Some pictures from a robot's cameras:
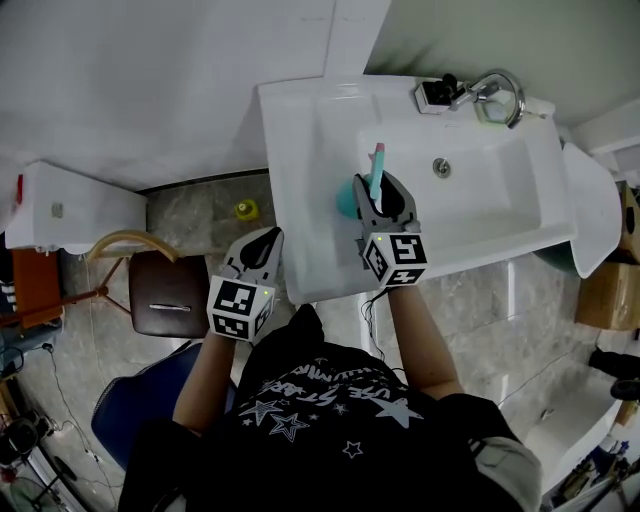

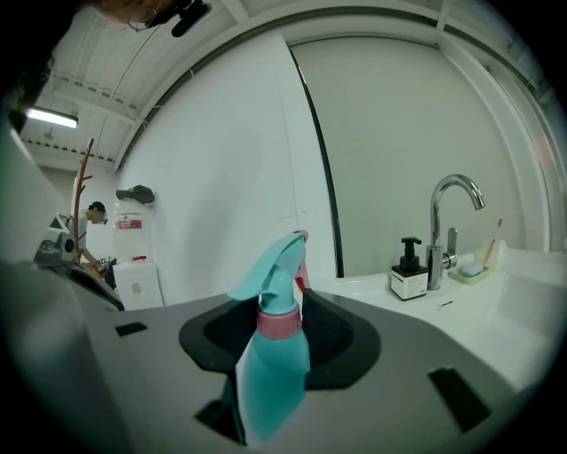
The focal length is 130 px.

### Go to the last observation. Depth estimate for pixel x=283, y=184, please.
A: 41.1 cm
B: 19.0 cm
A

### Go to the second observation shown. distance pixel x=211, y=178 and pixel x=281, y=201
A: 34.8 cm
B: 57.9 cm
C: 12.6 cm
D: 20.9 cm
A

